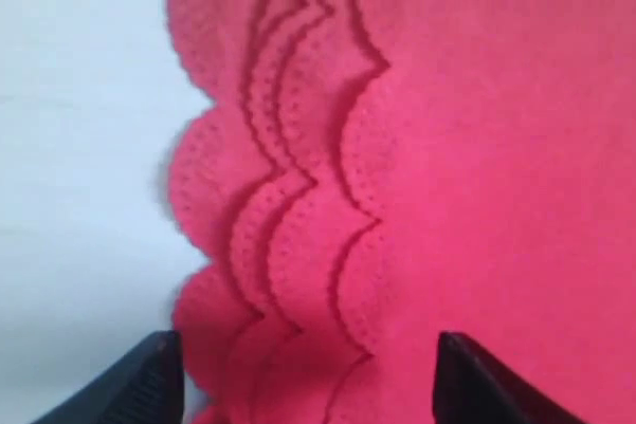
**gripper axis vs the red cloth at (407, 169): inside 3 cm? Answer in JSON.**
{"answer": false}

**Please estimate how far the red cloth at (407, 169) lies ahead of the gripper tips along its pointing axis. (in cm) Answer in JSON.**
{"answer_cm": 1.9}

